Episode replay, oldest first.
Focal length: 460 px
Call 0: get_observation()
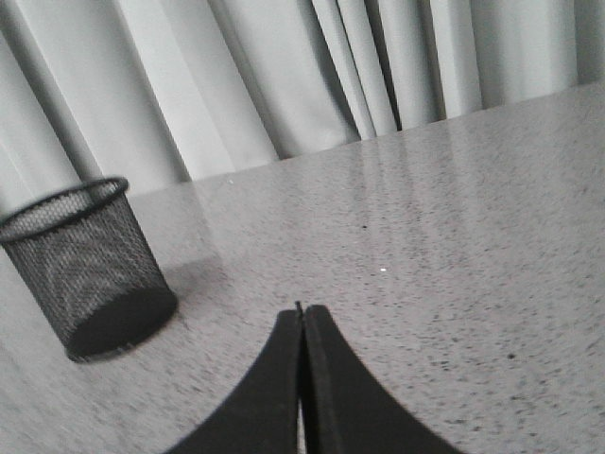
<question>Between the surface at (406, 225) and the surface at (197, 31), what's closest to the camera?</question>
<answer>surface at (406, 225)</answer>
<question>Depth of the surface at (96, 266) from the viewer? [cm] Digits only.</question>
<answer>28.9</answer>
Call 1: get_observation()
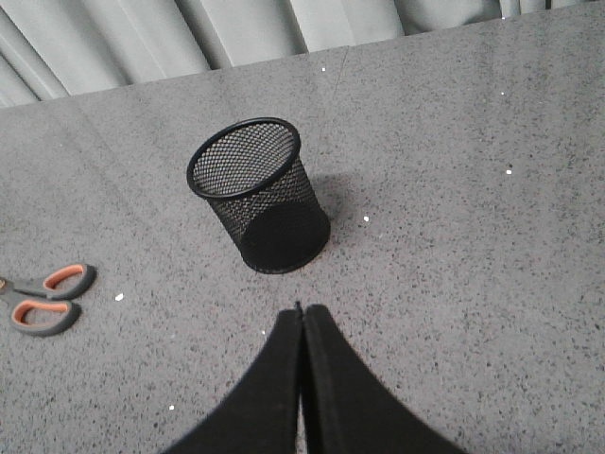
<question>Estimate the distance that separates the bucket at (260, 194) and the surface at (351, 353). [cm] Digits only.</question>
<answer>23.4</answer>
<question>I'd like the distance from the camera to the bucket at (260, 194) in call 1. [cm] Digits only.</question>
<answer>31.5</answer>
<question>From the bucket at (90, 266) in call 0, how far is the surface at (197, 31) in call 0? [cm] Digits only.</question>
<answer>36.0</answer>
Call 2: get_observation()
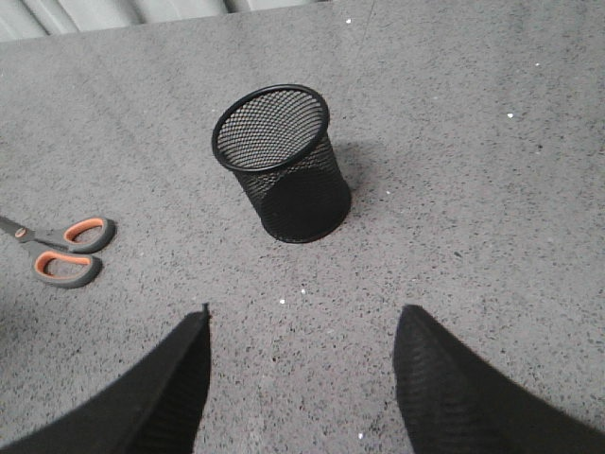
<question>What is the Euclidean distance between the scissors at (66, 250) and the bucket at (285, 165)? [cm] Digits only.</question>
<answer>27.4</answer>
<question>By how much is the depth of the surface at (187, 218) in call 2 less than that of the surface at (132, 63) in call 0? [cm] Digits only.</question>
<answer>17.3</answer>
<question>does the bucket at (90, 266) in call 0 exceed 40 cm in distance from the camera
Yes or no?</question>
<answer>no</answer>
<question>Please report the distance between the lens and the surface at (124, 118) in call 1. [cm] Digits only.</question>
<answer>65.4</answer>
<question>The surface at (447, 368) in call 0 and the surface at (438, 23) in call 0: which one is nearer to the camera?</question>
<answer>surface at (447, 368) in call 0</answer>
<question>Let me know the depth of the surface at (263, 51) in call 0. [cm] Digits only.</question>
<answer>59.3</answer>
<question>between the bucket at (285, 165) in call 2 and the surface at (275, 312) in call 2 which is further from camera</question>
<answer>surface at (275, 312) in call 2</answer>
